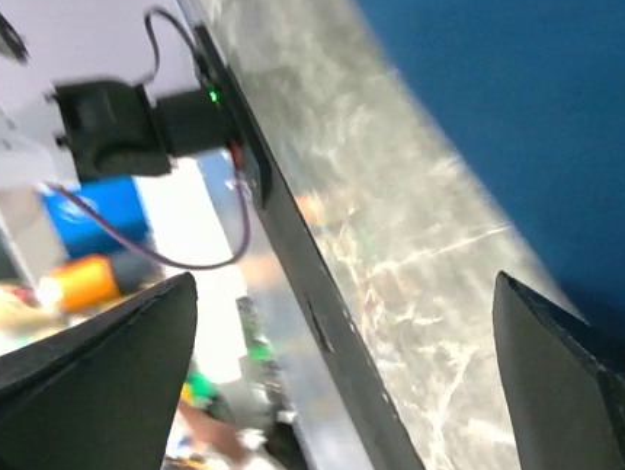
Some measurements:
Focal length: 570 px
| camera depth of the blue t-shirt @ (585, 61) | 11.9 centimeters |
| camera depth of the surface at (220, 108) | 53.6 centimeters |
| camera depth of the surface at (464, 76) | 16.4 centimeters |
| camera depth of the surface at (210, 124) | 53.2 centimeters |
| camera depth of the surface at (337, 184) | 33.0 centimeters |
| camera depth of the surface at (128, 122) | 49.7 centimeters |
